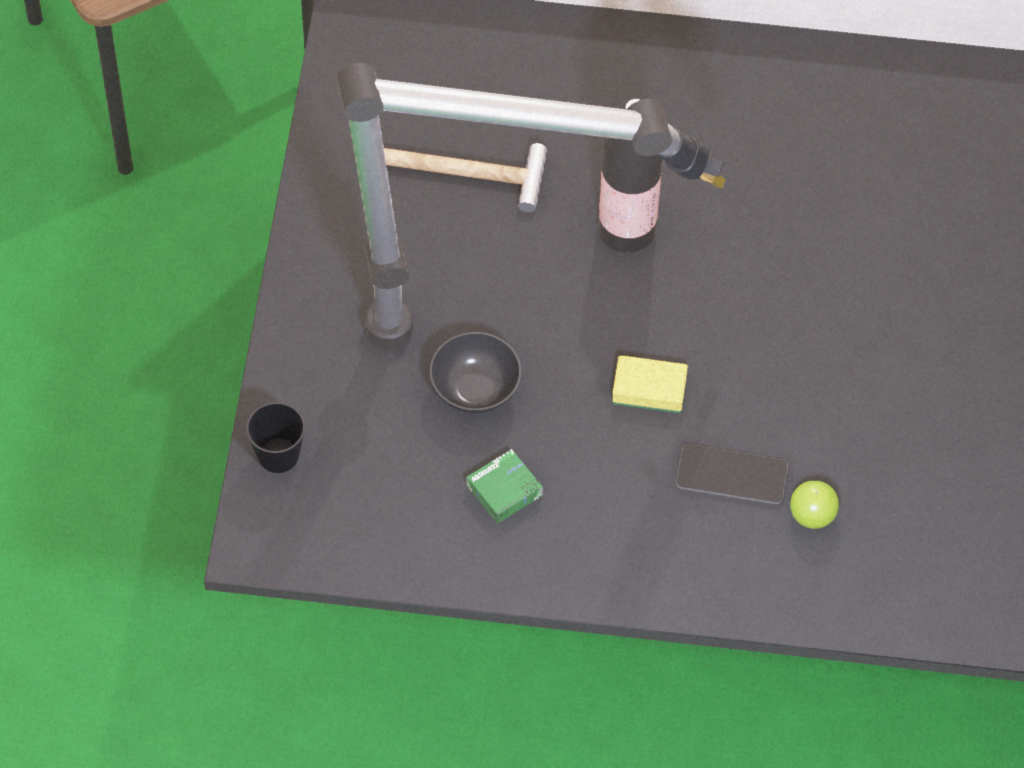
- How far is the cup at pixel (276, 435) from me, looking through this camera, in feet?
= 15.3
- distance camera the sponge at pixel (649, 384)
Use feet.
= 15.4
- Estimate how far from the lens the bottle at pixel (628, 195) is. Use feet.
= 15.4
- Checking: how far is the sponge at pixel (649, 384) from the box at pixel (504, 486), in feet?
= 0.9
